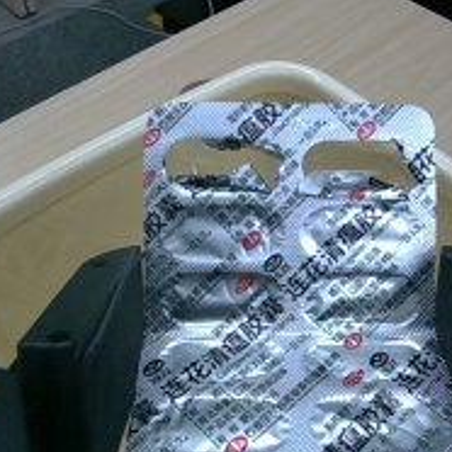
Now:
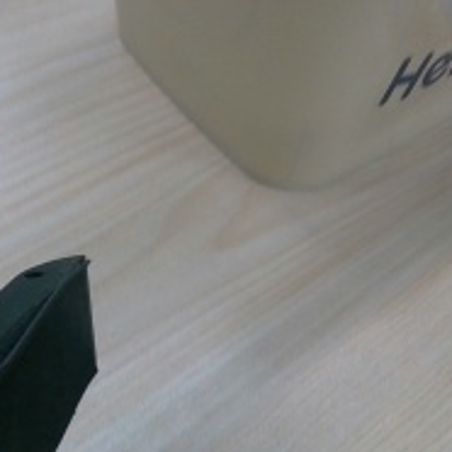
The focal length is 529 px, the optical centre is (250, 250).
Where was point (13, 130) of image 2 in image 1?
out of view
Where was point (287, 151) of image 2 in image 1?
out of view
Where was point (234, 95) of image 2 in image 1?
out of view
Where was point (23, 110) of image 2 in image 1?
out of view
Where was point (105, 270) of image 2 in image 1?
out of view
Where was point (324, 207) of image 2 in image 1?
out of view
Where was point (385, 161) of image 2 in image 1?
out of view
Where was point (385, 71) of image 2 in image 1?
out of view
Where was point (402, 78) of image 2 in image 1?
out of view
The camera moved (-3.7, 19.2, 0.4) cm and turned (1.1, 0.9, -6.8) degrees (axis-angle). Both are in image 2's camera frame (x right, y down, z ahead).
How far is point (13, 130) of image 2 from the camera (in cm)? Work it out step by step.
In image 1: out of view, so can't triangulate
Depth ≈ 21.4 cm
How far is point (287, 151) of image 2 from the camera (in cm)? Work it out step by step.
In image 1: out of view, so can't triangulate
Depth ≈ 19.6 cm
